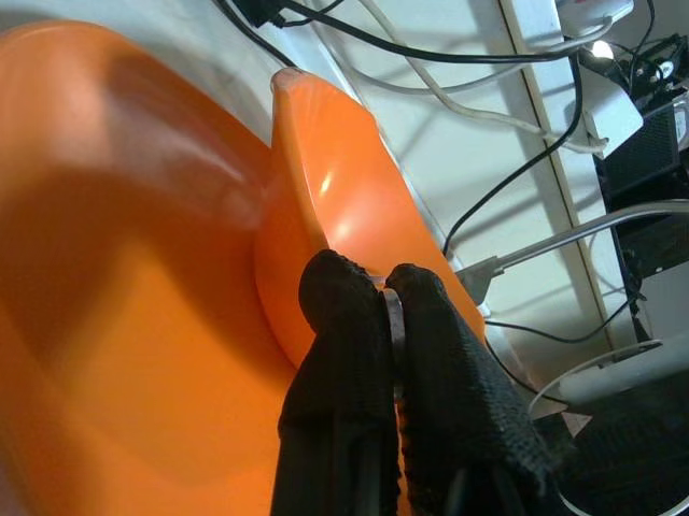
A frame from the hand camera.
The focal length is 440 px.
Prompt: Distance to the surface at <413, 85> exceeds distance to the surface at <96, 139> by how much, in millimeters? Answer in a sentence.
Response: The surface at <413, 85> is 295 millimetres farther back.

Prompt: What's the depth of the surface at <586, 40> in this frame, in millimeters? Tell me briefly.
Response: 398 millimetres, roughly.

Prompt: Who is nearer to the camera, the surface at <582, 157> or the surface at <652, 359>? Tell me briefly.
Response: Going with the surface at <582, 157>.

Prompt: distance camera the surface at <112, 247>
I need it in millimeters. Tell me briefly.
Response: 140 millimetres.

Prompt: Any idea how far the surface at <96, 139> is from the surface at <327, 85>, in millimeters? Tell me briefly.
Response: Around 106 millimetres, point to point.

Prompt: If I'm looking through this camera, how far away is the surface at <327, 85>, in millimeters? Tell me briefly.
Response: 209 millimetres or so.

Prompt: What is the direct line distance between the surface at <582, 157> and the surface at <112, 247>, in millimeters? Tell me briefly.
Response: Somewhere around 509 millimetres.

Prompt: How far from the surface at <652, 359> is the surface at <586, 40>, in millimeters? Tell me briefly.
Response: ~525 millimetres

